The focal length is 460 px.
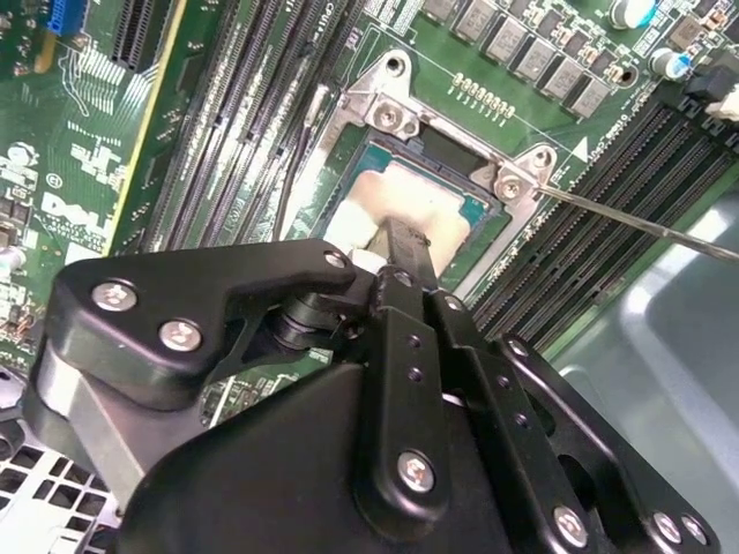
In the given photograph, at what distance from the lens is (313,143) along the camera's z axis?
147mm

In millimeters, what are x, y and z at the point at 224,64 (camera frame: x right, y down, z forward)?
(-42, -62, 134)

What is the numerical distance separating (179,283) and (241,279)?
0.041 ft

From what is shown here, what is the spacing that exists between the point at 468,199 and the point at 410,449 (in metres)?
0.104

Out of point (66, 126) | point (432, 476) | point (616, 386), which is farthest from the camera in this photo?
point (616, 386)

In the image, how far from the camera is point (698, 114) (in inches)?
5.19

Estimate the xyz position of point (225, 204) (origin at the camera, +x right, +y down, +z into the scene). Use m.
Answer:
(-0.049, -0.024, 0.158)

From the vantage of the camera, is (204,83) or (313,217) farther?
(313,217)

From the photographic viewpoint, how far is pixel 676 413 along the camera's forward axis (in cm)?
14.2

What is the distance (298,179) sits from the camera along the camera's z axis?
15.4 cm

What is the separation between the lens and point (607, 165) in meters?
0.148

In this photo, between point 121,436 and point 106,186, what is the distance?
0.123 m

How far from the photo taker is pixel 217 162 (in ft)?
0.491

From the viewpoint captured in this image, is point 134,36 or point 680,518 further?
point 134,36

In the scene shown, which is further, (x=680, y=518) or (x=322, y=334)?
(x=322, y=334)

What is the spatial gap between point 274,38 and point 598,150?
10.8 cm

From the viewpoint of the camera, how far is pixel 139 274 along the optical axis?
0.075 m

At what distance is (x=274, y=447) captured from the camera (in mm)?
63

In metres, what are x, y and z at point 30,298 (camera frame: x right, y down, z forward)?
(-0.136, 0.010, 0.182)

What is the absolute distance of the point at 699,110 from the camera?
0.424 feet

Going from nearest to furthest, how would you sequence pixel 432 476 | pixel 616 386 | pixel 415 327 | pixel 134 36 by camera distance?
pixel 432 476
pixel 415 327
pixel 134 36
pixel 616 386

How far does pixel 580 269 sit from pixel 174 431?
0.499 ft
